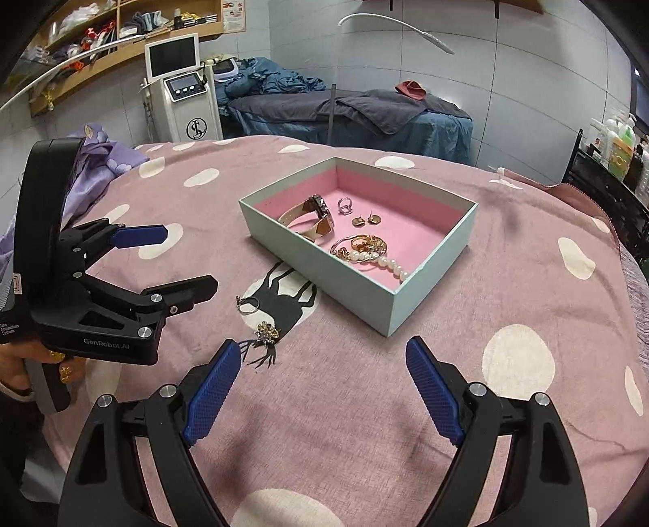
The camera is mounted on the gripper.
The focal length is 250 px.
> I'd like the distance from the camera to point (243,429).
I'd say 5.1 in.
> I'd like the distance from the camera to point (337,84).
I'd say 61.1 in.
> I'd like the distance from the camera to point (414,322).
I'd say 7.0 in.
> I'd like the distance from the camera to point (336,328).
I'd say 7.2 in.
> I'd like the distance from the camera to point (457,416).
I'd say 2.4 in.
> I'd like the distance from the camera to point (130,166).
I'd say 18.2 in.
